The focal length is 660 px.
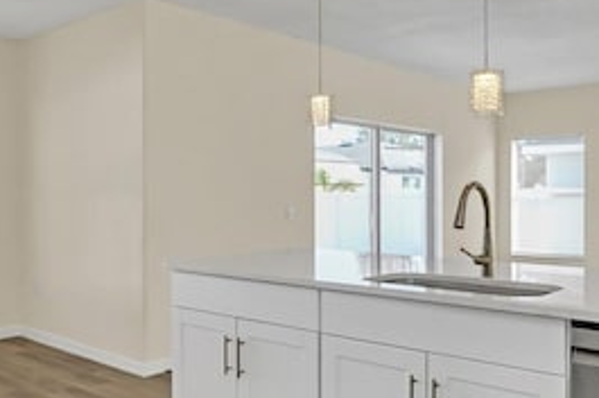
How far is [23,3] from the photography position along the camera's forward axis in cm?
451

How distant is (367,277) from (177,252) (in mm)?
2243

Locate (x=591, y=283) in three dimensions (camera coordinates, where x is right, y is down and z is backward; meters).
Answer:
(1.05, 0.31, -2.52)

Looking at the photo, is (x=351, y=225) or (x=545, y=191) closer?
(x=351, y=225)

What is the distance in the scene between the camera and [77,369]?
4562mm

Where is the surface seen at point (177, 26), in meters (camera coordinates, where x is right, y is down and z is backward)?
(-0.89, -1.24, -4.69)

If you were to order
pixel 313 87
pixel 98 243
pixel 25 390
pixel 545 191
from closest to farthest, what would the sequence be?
pixel 25 390
pixel 98 243
pixel 313 87
pixel 545 191

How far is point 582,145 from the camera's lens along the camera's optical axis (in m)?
8.41

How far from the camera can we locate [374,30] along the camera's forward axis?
18.2 ft

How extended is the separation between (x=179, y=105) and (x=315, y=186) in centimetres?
170

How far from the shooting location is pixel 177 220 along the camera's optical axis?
4720 mm

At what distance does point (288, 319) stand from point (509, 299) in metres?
0.96

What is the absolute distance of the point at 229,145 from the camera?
5122 mm

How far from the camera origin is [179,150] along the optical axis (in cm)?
472

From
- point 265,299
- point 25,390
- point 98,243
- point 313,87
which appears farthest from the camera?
point 313,87

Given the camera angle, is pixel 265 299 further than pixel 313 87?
No

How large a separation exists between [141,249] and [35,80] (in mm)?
2012

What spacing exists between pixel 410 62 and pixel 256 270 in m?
4.39

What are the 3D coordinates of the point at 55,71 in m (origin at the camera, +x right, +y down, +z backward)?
(-1.99, -1.03, -5.24)

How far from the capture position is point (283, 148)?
5.59 m

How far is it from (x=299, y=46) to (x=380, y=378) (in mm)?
3795

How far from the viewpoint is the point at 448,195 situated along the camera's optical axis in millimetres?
7915

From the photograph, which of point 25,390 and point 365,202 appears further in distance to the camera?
point 365,202
